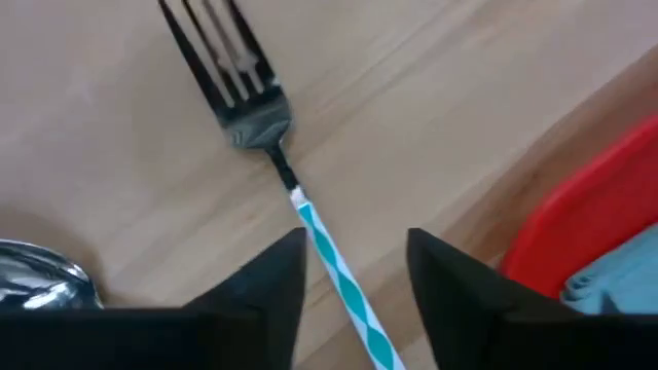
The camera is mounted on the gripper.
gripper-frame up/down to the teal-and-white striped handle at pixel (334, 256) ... down 0.042 m
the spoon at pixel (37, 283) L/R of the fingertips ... left
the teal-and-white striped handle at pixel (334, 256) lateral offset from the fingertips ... left 0.009 m
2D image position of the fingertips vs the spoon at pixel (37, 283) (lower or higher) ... higher
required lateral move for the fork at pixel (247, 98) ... left
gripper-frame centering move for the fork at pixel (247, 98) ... left 0.049 m / up 0.042 m
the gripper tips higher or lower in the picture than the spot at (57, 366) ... higher
